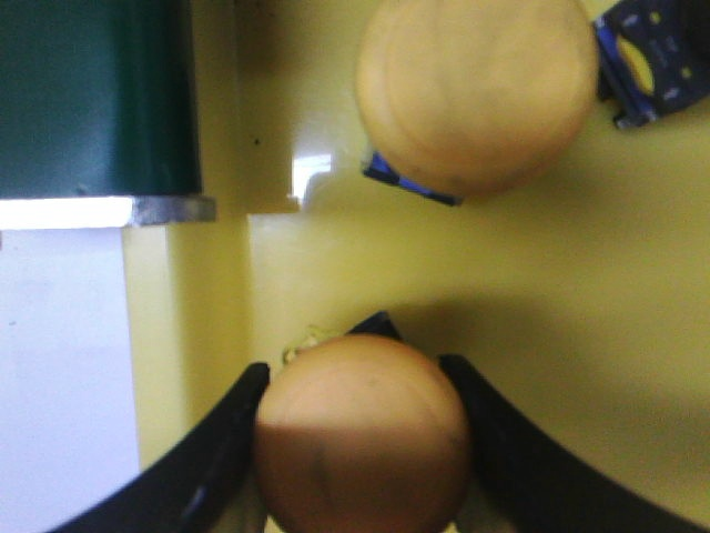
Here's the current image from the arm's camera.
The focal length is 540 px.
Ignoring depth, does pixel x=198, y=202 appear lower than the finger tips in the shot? No.
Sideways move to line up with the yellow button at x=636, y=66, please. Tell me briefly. From here, 61 mm right.
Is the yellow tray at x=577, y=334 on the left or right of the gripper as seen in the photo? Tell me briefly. The answer is right.
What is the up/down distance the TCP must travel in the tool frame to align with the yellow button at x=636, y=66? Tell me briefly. Shift 67 mm up to line up.
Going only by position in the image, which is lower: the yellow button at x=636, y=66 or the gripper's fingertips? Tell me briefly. The gripper's fingertips are lower in the image.
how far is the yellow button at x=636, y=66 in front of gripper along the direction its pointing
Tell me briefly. Something like 34 mm.
